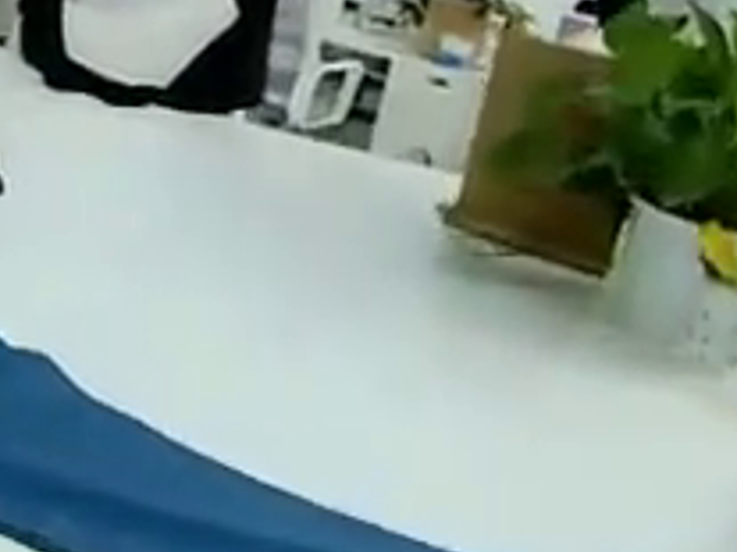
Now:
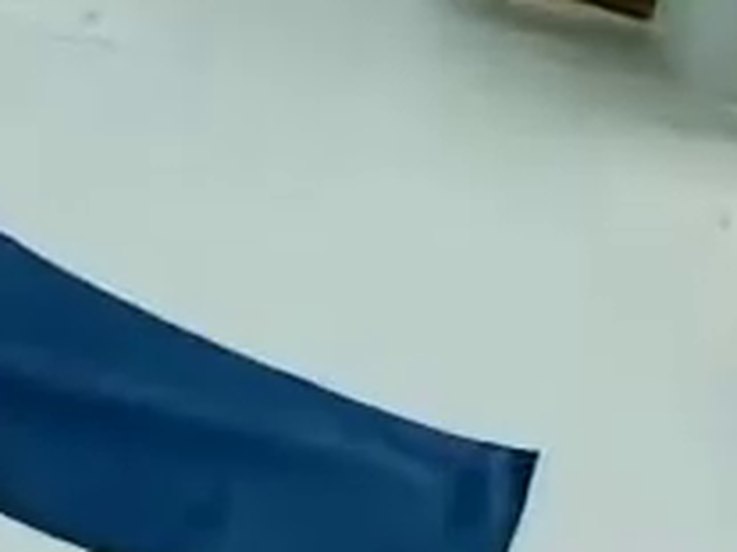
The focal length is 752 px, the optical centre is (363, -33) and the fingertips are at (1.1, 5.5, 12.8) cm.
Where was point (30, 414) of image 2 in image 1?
[127, 522]
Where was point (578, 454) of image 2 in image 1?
out of view
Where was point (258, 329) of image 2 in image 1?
[308, 479]
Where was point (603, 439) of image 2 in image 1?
out of view
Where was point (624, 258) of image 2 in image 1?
[590, 455]
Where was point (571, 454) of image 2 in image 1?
out of view
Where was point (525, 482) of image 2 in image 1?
out of view
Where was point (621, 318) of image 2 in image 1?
[591, 495]
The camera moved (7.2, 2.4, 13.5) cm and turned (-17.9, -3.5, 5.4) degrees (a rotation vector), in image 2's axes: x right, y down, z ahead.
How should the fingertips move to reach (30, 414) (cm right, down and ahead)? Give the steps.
Match in image 1: (127, 522)
Lens distortion: too large to triangulate
Depth by eye ~ 20.4 cm
Right of the camera ~ -11.3 cm
Down from the camera ~ 15.2 cm
From the fingertips = (right, down, depth) - fingertips = (-11.3, 15.2, 20.4) - (1.1, 5.5, 12.8) = (-12.4, 9.7, 7.6) cm
Would the fingertips close on that exact spot? no
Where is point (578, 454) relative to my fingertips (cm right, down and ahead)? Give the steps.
Match in image 1: out of view, so can't triangulate
Depth by eye ~ 22.3 cm
Right of the camera ~ 7.8 cm
Down from the camera ~ 17.7 cm
From the fingertips = (right, down, depth) - fingertips = (7.8, 17.7, 22.3) - (1.1, 5.5, 12.8) = (6.7, 12.2, 9.5) cm
Would the fingertips close on that exact spot? no
